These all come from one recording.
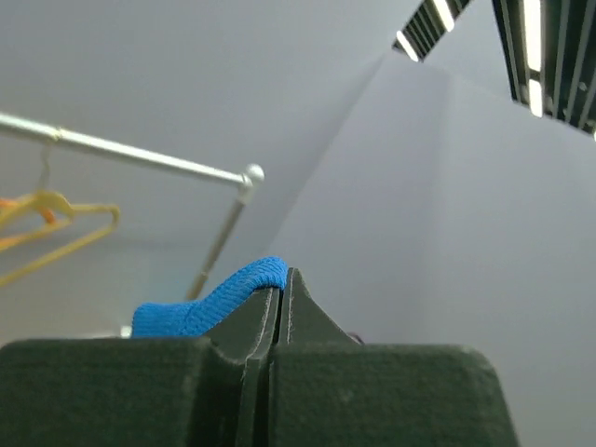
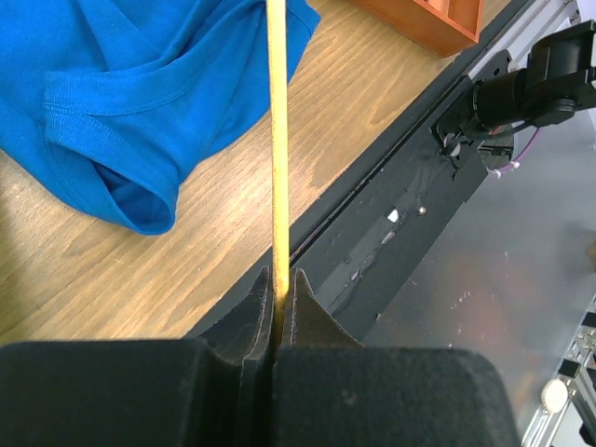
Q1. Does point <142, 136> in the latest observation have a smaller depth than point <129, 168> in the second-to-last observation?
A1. yep

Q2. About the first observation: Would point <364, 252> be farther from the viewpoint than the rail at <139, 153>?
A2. yep

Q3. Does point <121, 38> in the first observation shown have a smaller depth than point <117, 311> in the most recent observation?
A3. nope

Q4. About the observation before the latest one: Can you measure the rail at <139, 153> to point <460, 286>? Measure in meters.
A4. about 0.701 metres

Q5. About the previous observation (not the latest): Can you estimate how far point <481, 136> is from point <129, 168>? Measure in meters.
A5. about 0.750 metres

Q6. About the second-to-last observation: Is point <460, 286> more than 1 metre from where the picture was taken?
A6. nope

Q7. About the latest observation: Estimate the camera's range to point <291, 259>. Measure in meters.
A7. about 0.371 metres

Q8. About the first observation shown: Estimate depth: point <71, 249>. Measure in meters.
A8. about 0.676 metres

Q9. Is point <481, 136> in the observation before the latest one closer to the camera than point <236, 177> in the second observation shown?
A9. nope

